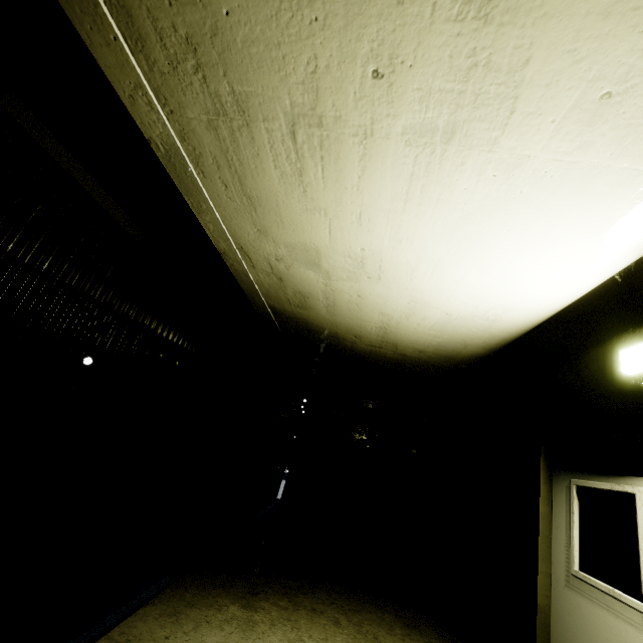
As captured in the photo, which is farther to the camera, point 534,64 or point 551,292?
point 551,292

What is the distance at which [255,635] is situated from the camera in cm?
297

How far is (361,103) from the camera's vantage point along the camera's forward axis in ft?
5.78

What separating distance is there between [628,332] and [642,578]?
1.76 metres

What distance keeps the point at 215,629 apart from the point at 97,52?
14.7 feet

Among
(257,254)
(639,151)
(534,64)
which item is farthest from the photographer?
(257,254)

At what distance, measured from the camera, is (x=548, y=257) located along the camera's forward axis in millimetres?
2453

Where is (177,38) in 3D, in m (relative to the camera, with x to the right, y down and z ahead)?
(-0.76, -1.50, 1.70)

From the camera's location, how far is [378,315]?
4270mm

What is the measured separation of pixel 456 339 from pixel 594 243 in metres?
2.21

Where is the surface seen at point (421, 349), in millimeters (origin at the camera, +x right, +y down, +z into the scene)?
(1547, 428, 4977)

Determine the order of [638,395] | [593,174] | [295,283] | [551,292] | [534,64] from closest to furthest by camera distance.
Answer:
1. [534,64]
2. [593,174]
3. [638,395]
4. [551,292]
5. [295,283]

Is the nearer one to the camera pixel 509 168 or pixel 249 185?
pixel 509 168

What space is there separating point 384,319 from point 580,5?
3.34 m

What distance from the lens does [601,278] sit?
251 cm

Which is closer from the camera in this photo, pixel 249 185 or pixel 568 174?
pixel 568 174

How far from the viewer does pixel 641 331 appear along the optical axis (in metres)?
2.54

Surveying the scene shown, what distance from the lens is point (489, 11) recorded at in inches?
50.7

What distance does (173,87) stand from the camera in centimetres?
198

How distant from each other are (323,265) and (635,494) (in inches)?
126

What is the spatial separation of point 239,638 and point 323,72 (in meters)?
4.35

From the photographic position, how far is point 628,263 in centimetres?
230

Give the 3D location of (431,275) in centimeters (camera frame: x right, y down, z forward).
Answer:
(106, -44, 309)
